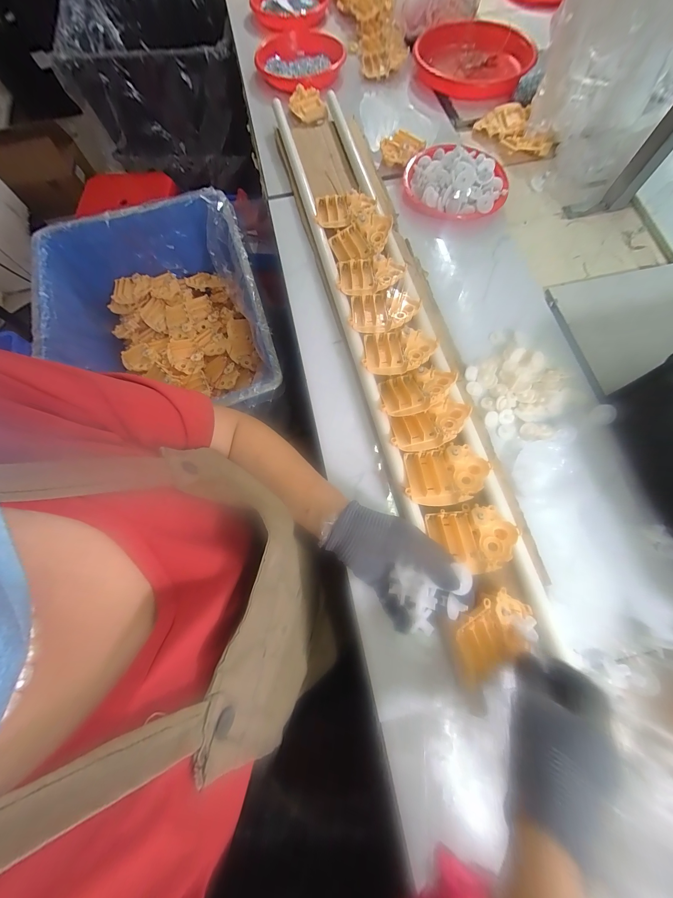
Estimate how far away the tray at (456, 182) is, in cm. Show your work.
Edge pixels: (403, 183), (509, 183)
Physical size ≈ 19.0 cm
Size in pixels = 509 - 403 = 106 px
Focal length ≈ 290 px
Depth = focal length * physical size / size in pixels = 290 * 19.0 / 106 = 52.0 cm
